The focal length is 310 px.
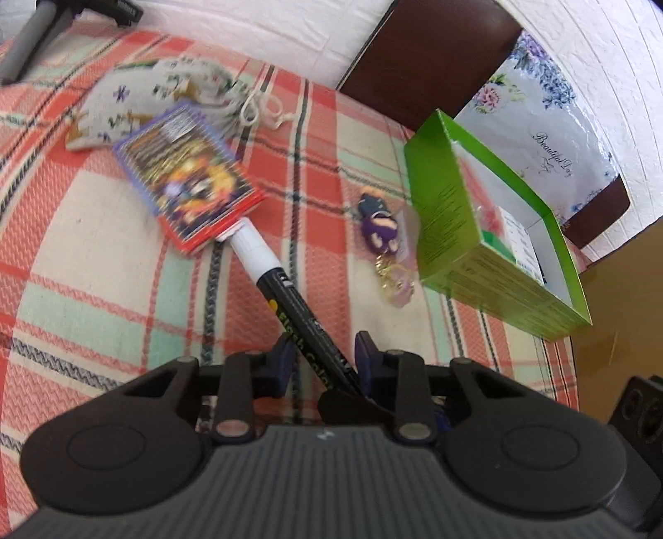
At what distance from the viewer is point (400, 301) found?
218mm

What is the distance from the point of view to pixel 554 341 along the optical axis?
32.8cm

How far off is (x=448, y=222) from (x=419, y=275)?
0.048 m

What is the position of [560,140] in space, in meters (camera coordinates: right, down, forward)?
(0.422, -0.224, 0.391)

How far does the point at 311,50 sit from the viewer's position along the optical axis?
32.7 cm

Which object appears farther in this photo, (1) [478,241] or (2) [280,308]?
(1) [478,241]

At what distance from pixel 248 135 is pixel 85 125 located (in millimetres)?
131

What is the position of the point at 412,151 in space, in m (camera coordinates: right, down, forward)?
(0.101, -0.131, 0.324)

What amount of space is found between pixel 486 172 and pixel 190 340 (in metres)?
0.387

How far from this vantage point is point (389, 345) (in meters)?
0.193

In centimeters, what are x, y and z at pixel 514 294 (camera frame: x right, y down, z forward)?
(17.0, 2.5, 23.4)

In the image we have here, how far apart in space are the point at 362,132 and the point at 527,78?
279mm

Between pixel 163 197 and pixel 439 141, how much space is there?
0.254m

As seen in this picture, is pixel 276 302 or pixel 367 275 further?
pixel 367 275

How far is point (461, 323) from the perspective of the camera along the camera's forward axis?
0.239 metres

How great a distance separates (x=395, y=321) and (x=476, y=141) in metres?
0.261

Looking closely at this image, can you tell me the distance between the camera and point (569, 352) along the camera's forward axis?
34.3 cm

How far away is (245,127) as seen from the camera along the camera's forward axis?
0.768ft

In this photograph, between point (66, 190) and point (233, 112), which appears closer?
point (66, 190)

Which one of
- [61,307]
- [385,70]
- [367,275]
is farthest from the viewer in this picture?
[385,70]

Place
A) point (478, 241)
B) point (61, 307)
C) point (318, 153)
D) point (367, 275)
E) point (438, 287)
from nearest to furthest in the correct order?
point (61, 307)
point (478, 241)
point (367, 275)
point (438, 287)
point (318, 153)

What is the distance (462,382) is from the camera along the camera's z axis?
7.9cm

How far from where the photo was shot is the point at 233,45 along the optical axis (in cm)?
31.0
